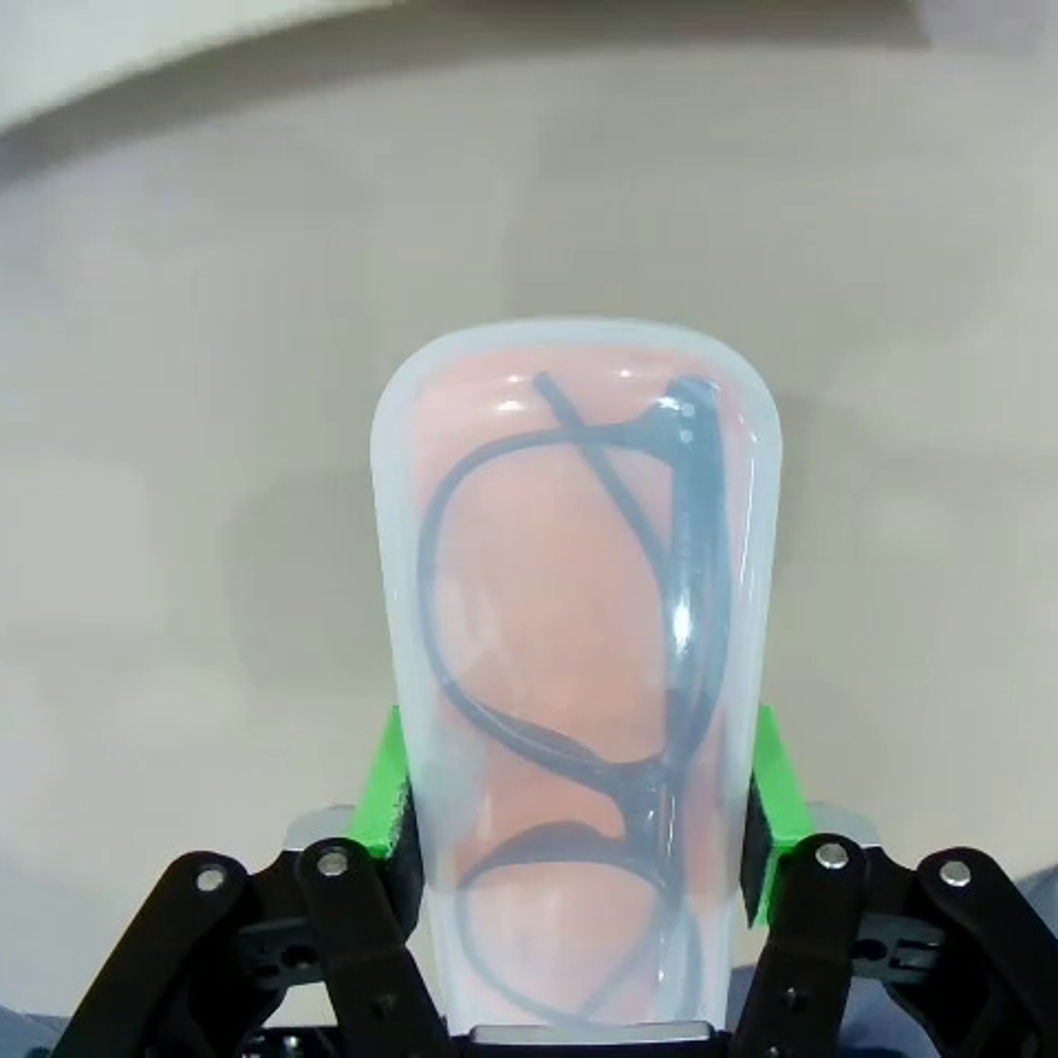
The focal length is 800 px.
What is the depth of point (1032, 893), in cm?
138.8
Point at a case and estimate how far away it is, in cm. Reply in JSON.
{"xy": [571, 508], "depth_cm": 11.5}
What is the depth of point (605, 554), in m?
0.116
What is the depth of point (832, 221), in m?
0.215
